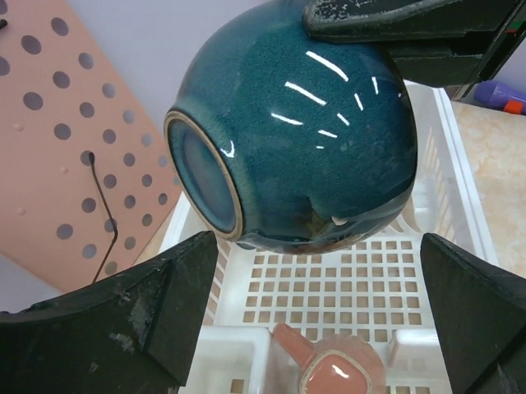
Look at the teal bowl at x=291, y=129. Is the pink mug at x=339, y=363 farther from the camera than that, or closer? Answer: farther
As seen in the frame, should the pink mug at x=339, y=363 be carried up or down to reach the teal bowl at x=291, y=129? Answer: up
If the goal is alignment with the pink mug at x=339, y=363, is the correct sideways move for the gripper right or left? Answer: right
